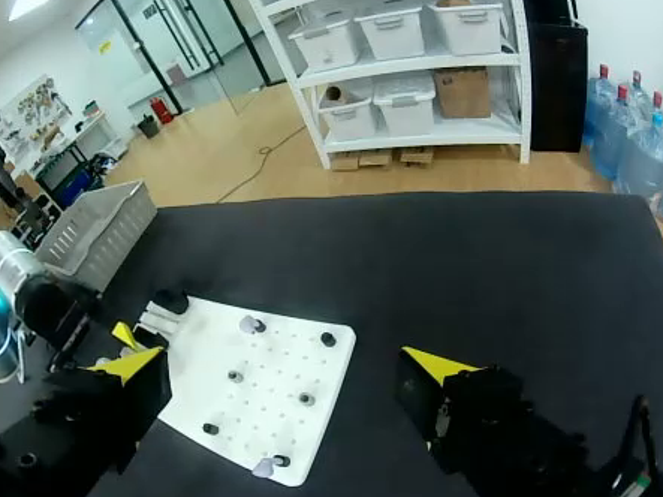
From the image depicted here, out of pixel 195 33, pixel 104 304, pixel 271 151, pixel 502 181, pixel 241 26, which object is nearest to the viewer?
pixel 104 304

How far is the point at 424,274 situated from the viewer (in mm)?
313

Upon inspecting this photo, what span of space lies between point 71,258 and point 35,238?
1.684 metres

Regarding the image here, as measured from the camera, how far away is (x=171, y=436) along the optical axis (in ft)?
0.857

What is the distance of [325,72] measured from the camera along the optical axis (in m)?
1.356

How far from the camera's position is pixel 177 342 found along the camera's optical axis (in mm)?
337

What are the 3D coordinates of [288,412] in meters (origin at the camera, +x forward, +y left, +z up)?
(0.253, 0.035, -0.146)

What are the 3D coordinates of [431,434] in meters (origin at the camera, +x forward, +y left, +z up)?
(0.076, -0.030, -0.053)

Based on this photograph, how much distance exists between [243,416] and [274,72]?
12.149 feet

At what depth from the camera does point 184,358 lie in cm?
31.9

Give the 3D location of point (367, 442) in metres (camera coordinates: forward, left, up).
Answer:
(0.222, -0.033, -0.157)

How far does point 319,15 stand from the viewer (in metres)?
1.475

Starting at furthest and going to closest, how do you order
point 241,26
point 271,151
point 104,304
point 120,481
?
point 241,26
point 271,151
point 104,304
point 120,481

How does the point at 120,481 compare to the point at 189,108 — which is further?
the point at 189,108

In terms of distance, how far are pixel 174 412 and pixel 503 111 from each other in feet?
6.267

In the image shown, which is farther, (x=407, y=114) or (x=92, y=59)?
(x=92, y=59)

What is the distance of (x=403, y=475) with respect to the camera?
196 mm

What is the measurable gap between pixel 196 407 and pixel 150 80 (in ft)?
14.924

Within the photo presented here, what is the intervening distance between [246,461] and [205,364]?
121 millimetres

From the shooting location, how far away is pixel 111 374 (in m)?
0.065

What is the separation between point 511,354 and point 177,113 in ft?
15.090

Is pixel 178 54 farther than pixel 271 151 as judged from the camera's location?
Yes

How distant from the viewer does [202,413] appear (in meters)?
0.269
